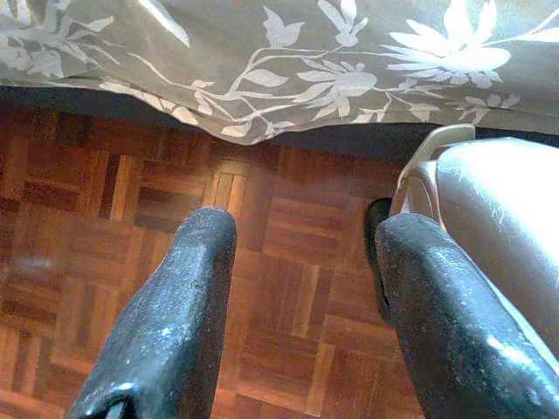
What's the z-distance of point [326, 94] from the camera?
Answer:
31.9 cm
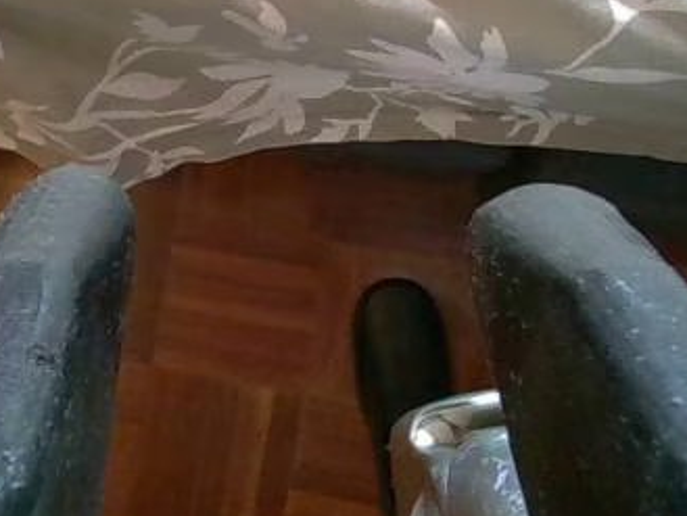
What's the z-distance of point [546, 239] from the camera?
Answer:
8.7 cm
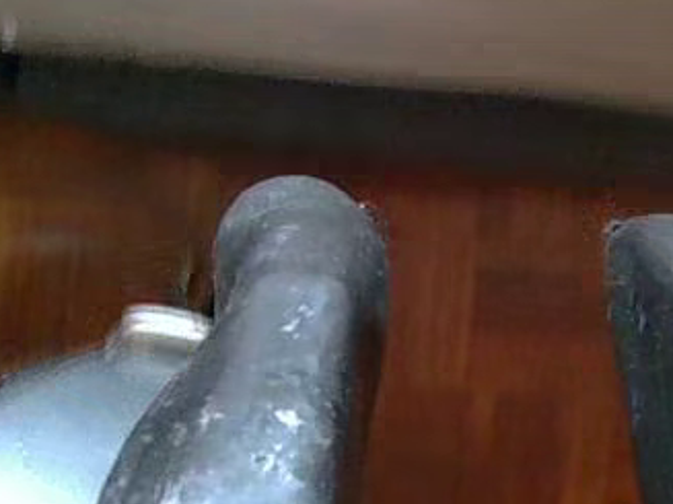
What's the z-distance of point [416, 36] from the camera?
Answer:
29.5 cm
